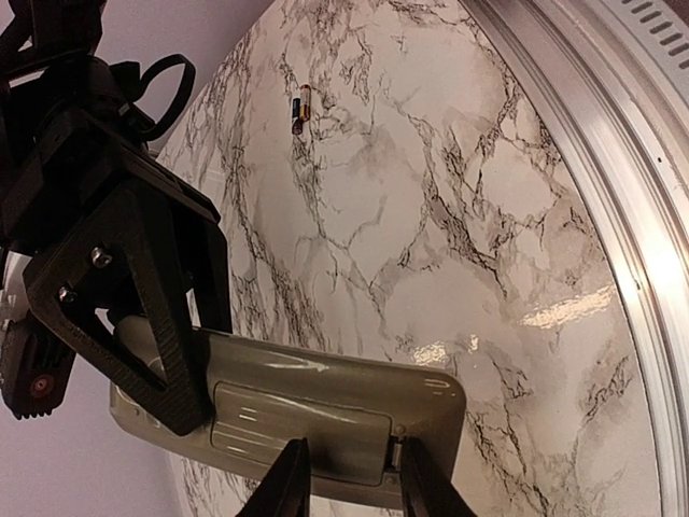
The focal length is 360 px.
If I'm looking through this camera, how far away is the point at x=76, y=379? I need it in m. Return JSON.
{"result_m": 0.515}
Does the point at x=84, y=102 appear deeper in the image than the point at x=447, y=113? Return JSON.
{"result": false}
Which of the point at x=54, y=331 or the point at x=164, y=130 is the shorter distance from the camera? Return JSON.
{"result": "point at x=54, y=331"}
